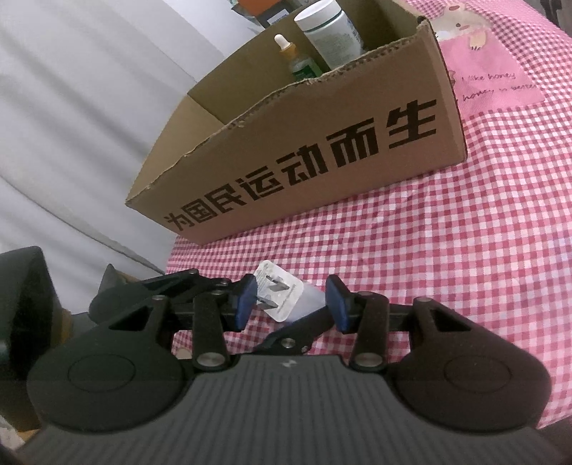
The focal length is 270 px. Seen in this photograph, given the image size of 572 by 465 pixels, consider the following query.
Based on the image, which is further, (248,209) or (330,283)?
(248,209)

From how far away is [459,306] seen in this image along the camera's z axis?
0.127 m

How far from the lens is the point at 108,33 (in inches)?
35.86

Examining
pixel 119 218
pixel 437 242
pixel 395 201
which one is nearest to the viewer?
pixel 437 242

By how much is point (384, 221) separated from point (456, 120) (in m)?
0.089

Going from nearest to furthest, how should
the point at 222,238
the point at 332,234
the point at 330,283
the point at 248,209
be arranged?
1. the point at 330,283
2. the point at 332,234
3. the point at 248,209
4. the point at 222,238

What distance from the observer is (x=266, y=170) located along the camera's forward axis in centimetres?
19.2

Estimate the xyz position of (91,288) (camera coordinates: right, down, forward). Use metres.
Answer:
(-0.832, 0.289, 0.874)

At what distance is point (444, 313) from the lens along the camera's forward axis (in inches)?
2.89

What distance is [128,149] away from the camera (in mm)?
1075

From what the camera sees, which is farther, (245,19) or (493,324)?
(245,19)

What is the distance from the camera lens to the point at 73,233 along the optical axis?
32.56 inches

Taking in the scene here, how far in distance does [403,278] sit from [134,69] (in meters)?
1.501

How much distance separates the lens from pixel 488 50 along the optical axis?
7.22 inches

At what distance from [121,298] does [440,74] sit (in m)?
0.233

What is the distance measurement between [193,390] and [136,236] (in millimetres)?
1229

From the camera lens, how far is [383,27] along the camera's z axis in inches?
9.80

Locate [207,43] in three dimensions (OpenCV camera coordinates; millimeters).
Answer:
(-444, -952, 1173)

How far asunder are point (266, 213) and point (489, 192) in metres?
0.187

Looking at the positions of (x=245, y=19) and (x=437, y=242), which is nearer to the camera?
(x=437, y=242)

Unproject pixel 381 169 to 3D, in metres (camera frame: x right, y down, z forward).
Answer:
(0.066, -0.036, 0.182)

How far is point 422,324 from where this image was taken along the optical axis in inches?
2.74

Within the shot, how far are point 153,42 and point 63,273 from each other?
1.288 m
